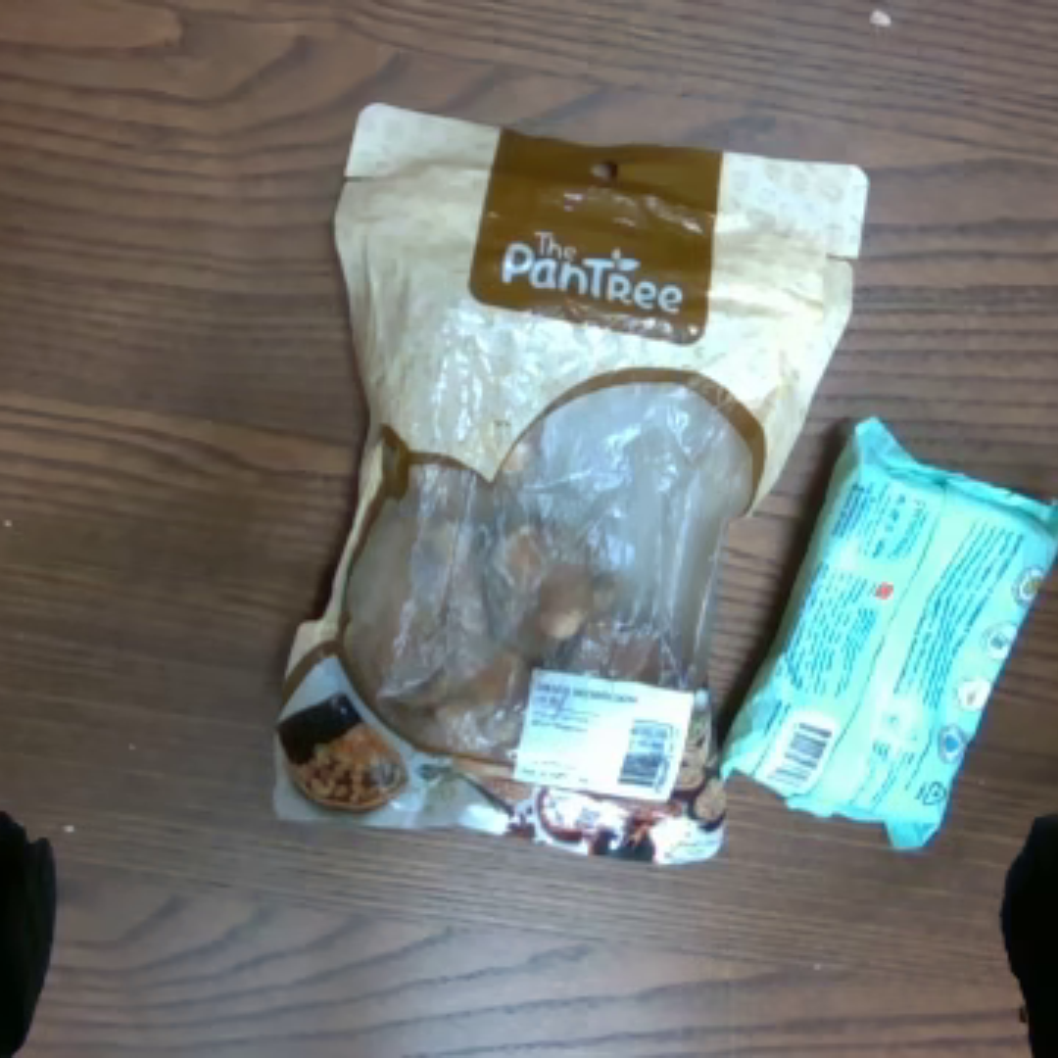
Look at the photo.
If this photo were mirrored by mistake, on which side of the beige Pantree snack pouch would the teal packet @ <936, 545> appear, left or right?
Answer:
left
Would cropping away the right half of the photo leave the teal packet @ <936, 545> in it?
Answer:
no
